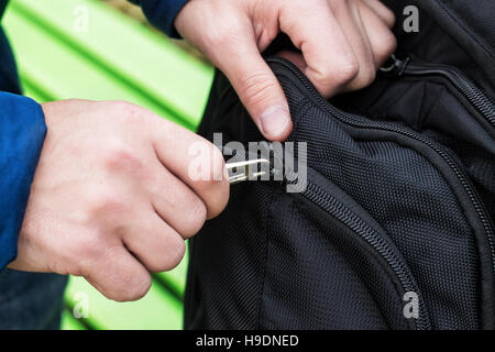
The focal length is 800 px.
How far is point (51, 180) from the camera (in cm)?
48.4
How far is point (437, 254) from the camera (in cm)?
52.2
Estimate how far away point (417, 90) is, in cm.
58.8
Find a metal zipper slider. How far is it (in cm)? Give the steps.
Pixel: (245, 171)
Endpoints: (229, 175), (268, 164)
Apparent size = sqrt((268 - 229)^2 + (175 - 164)^2) = 41 px
Actual size: about 2.7 cm
Distance from the camera = focal length * actual size / apparent size = 800 * 2.7 / 41 = 52.7 cm
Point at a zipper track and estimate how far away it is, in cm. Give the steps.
Pixel: (372, 241)
Endpoints: (308, 182), (430, 328)
Apparent size = sqrt((430 - 308)^2 + (328 - 182)^2) = 190 px
Actual size: about 12.3 cm
Distance from the camera = focal length * actual size / apparent size = 800 * 12.3 / 190 = 51.8 cm
